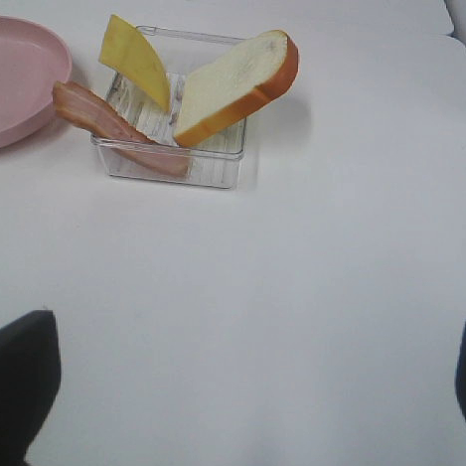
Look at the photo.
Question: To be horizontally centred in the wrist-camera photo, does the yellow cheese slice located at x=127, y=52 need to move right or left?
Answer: Right

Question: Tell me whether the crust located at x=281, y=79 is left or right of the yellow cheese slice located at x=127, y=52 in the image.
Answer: Right

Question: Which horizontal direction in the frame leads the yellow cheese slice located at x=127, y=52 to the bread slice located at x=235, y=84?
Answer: Right

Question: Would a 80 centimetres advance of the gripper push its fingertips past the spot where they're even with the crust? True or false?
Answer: True

